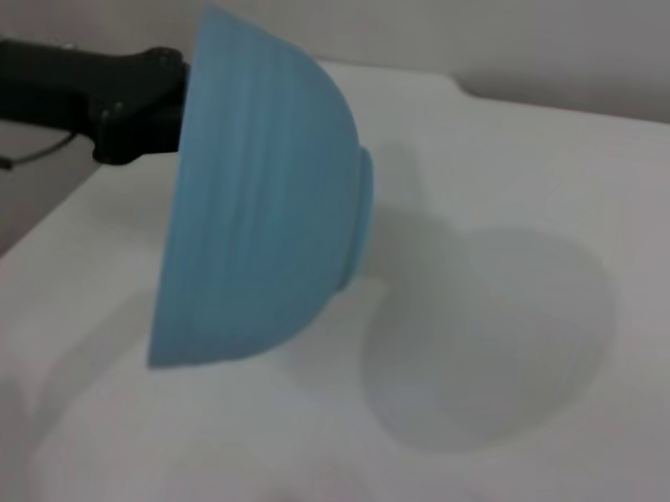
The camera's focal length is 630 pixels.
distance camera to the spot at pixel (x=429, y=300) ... 40 cm
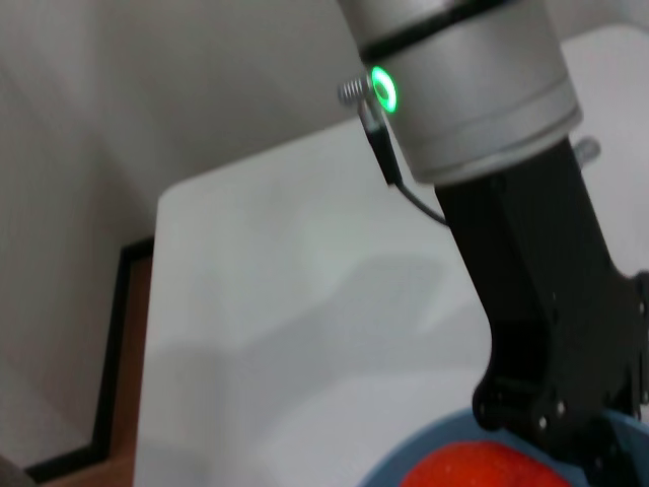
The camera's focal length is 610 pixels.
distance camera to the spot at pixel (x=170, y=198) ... 67 cm
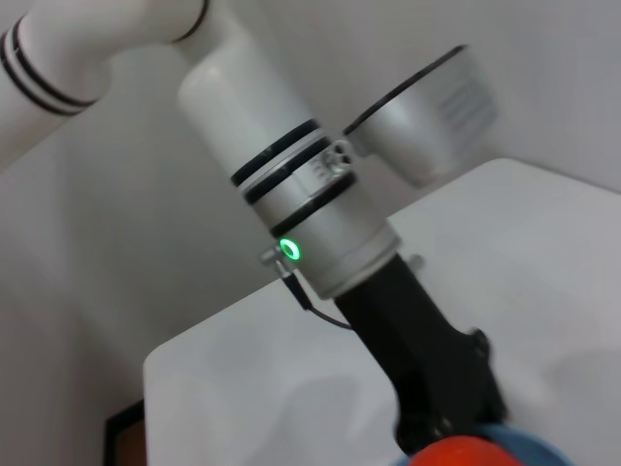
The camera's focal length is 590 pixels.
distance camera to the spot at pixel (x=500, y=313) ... 56 cm
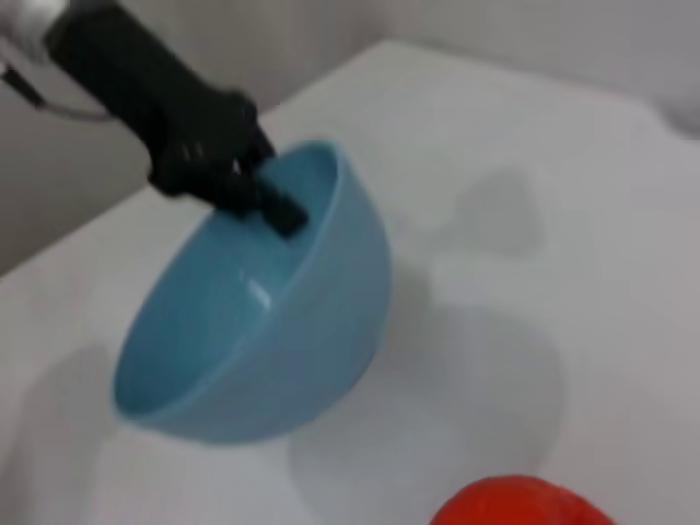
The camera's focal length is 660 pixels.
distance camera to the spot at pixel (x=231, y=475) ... 37 cm
